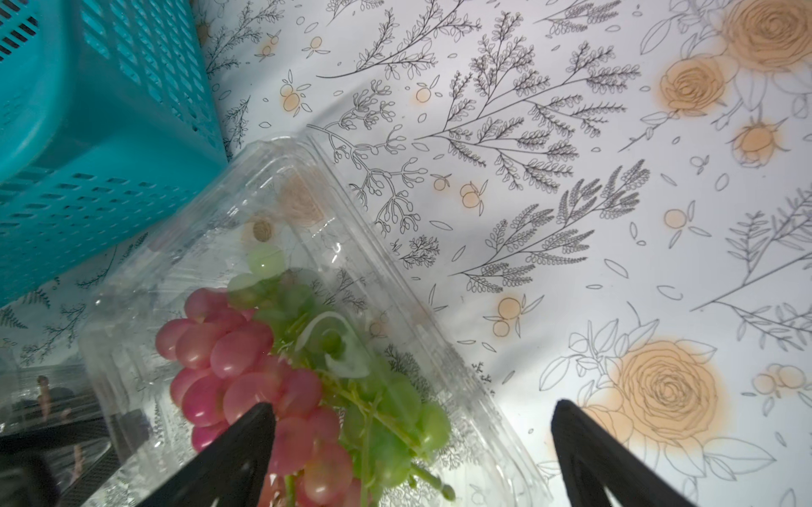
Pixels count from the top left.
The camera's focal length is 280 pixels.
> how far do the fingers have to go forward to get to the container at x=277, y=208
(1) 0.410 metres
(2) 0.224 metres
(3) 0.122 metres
3
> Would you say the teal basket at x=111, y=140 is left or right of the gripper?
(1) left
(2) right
1
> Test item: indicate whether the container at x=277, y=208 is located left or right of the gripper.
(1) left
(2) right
1
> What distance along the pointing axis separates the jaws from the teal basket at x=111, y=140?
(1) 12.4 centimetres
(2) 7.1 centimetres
2
